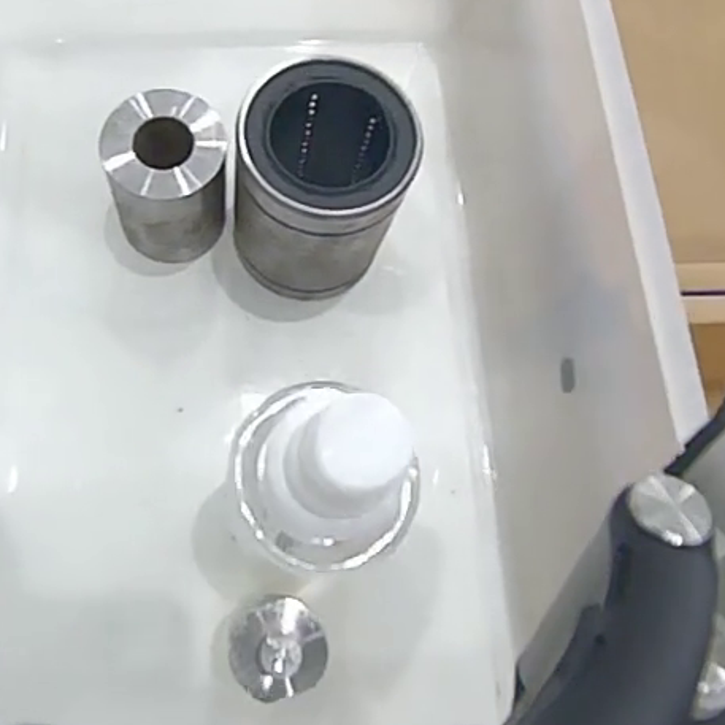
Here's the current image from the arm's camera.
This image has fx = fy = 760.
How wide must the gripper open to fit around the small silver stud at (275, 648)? about 2.5 centimetres
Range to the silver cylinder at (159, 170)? about 22.6 centimetres
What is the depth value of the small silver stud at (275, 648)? about 18.4 centimetres
